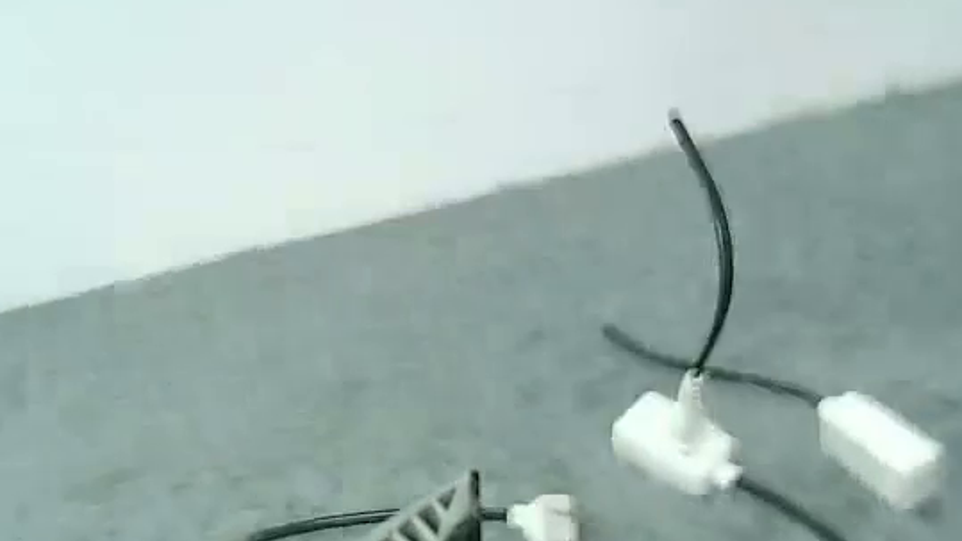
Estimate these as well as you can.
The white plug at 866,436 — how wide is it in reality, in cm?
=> roughly 3.2cm
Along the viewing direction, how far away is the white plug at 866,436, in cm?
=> roughly 34.3cm
